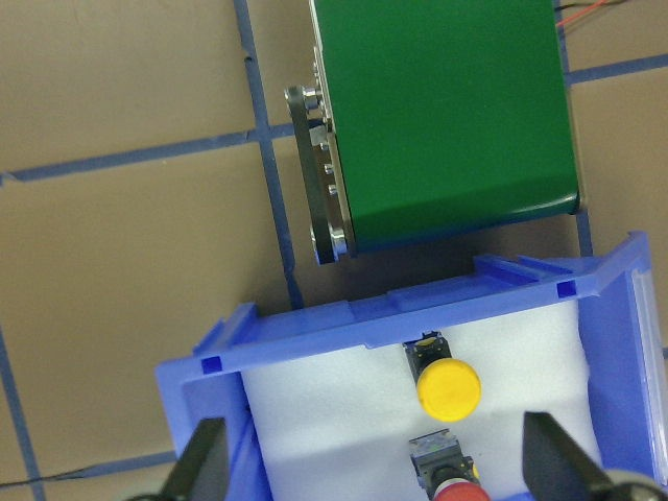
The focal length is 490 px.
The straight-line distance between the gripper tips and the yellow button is 18.0 cm.
